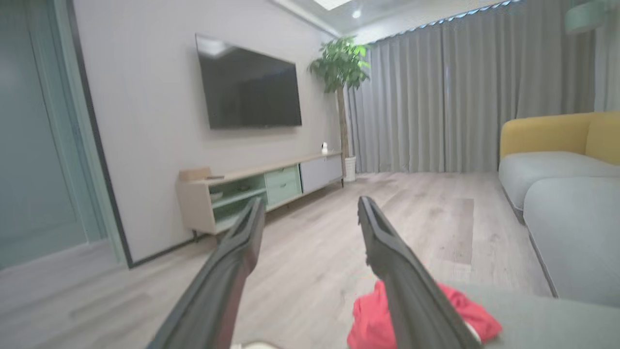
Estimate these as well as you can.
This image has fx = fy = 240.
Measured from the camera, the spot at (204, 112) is 6.4 feet away.
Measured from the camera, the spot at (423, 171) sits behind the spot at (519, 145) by 4.6 feet.
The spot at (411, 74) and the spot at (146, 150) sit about 11.6 feet from each other.
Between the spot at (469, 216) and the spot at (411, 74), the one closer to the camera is the spot at (469, 216).
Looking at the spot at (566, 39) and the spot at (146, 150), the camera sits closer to the spot at (146, 150).
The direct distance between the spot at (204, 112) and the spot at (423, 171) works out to 10.4 feet.
